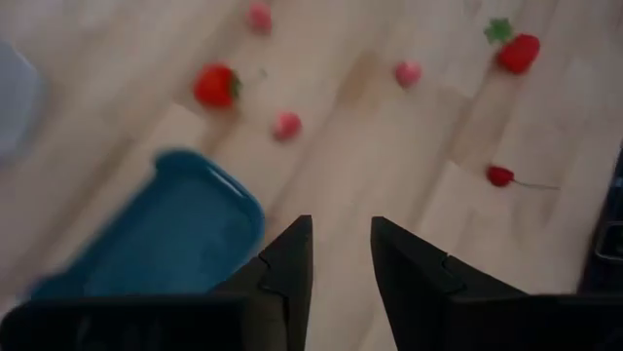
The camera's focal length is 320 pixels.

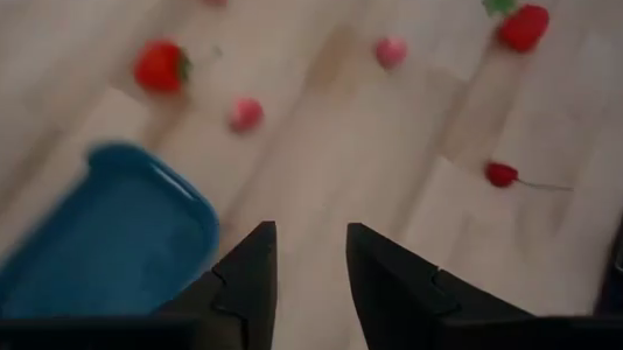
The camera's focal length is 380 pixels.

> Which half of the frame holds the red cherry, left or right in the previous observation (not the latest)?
Right
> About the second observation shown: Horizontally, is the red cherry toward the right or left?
Right
